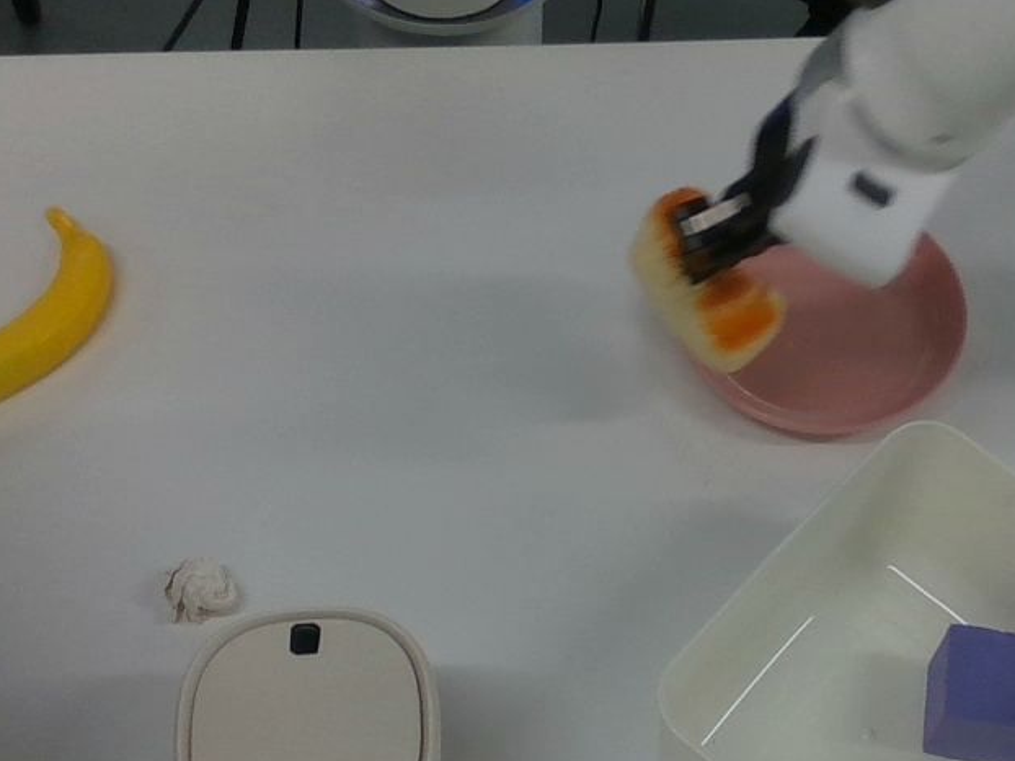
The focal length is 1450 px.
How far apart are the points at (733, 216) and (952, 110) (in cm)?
16.6
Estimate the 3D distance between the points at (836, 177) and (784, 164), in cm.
6.9
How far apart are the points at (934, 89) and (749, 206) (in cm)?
15.4
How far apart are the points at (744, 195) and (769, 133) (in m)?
0.037
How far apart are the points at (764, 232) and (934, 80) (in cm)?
18.1
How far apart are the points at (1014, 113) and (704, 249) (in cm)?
19.7
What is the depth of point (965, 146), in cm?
66.0
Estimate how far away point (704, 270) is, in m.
0.871
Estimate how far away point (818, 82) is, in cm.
68.2
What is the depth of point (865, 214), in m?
0.672
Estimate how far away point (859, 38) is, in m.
0.654
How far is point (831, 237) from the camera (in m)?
0.672
